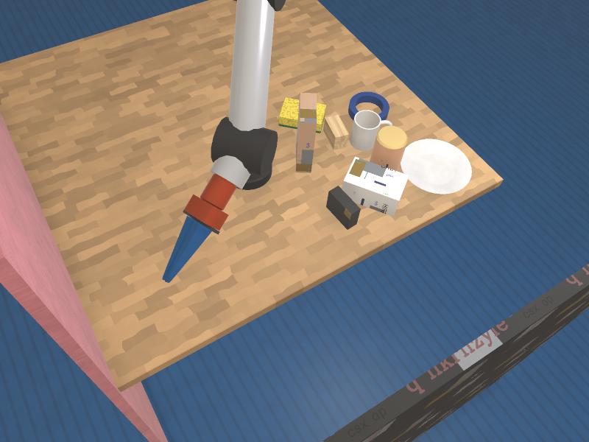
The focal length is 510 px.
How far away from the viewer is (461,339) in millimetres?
1812

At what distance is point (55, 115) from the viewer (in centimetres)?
132.8

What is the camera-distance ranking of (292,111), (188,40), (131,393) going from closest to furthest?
(131,393) < (292,111) < (188,40)

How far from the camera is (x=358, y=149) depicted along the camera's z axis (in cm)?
130.8

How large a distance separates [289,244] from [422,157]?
0.429 metres

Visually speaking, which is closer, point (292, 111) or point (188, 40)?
point (292, 111)

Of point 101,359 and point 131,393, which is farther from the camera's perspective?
point 131,393

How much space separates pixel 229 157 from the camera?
91.8 centimetres

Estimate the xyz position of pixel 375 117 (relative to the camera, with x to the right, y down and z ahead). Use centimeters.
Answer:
(20.3, -25.9, 128.2)

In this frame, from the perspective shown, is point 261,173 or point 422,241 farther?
point 422,241

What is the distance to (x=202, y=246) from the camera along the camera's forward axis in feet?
3.709

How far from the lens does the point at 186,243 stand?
3.037ft

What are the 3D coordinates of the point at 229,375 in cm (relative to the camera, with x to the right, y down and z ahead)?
(-21.6, 51.2, 170.3)

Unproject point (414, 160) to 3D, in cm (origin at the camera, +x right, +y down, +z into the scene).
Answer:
(30.3, -15.1, 129.2)

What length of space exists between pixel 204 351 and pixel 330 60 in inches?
40.61

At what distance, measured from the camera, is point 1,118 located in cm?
128.0

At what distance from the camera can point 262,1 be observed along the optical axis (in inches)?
35.28

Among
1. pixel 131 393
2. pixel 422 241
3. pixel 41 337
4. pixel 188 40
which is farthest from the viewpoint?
pixel 422 241

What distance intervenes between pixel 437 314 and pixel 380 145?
907 mm

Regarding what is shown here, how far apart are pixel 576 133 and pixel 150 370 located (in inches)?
88.74

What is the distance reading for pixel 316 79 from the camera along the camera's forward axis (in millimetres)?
1453

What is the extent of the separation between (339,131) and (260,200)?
0.890ft

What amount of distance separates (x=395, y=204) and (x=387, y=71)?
51.2 cm
